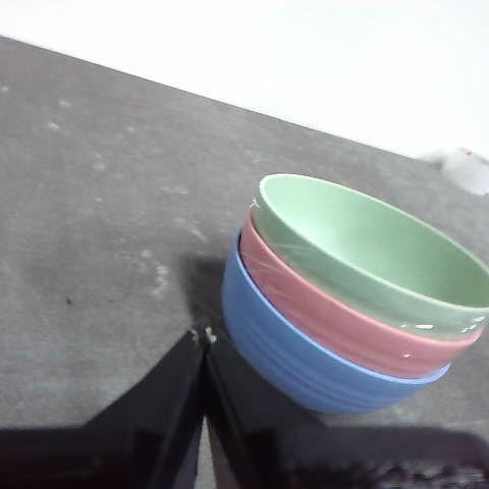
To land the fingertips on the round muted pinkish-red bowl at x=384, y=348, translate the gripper 9 cm to the right, 6 cm down and 9 cm forward.
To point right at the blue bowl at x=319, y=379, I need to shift 6 cm to the right and 9 cm down.
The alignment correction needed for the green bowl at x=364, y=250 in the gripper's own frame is 12 cm to the right and 6 cm down.
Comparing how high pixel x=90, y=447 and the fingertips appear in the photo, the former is lower.
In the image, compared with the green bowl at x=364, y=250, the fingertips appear lower.
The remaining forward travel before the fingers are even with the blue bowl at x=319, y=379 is 10 cm.
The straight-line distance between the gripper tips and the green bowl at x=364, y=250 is 25 cm.
